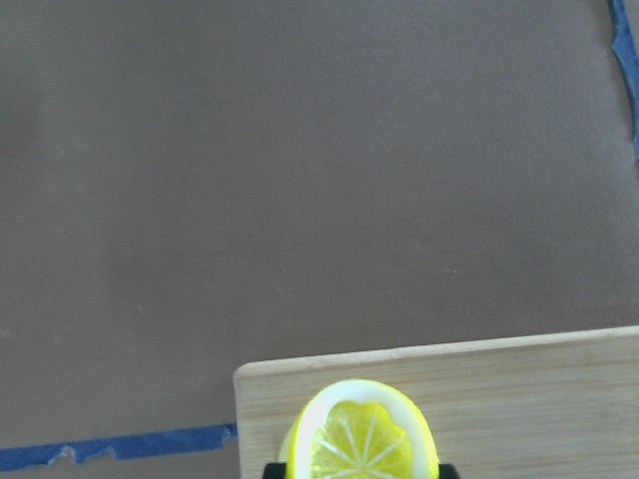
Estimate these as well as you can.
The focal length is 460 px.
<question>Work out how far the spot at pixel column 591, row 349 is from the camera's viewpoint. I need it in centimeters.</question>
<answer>It's roughly 17.3 cm from the lens.</answer>
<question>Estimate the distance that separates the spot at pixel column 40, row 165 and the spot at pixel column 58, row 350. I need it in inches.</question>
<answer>3.6 in</answer>
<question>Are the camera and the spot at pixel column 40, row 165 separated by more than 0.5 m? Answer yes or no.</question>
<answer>no</answer>
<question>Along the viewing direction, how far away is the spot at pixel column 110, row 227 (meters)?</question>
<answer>About 0.222 m.</answer>
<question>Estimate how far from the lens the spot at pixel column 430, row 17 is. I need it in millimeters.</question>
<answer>About 215 mm from the camera.</answer>
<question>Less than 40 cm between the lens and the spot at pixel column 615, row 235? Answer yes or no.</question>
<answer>yes</answer>
